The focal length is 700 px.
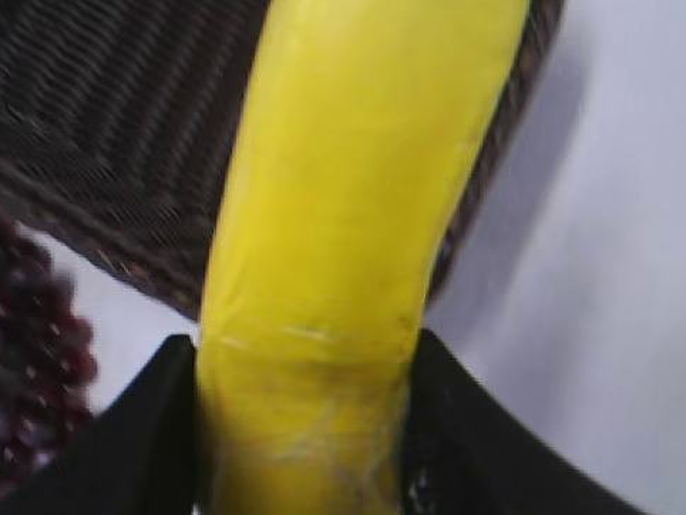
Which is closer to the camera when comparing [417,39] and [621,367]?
[417,39]

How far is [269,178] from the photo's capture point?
0.088 m

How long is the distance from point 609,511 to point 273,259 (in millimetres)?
47

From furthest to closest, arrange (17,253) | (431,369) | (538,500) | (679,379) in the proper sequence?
(17,253)
(679,379)
(431,369)
(538,500)

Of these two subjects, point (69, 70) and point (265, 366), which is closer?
point (265, 366)

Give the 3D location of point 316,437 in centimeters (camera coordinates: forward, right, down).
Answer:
(9.5, -0.4, 2.4)

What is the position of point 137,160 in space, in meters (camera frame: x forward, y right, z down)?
(0.363, -0.108, -0.051)

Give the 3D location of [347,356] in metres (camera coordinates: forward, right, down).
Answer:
(0.094, 0.001, 0.013)

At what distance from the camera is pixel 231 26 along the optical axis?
1.171 feet

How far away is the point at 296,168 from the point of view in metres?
0.087

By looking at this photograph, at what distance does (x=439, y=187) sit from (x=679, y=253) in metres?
0.239

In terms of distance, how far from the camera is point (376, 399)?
9.7cm

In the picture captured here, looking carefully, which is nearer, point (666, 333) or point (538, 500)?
point (538, 500)

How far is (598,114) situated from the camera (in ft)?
1.000

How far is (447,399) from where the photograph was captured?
9.5 centimetres

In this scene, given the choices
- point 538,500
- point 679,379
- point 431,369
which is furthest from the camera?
point 679,379

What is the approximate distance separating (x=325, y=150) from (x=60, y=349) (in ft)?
1.026

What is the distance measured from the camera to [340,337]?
92 millimetres

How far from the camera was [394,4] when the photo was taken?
0.266ft

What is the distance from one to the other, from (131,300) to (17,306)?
0.181 ft

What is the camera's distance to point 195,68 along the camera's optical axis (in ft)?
1.184

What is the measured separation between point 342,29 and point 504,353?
24.3cm

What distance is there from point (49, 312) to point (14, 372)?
0.034 meters
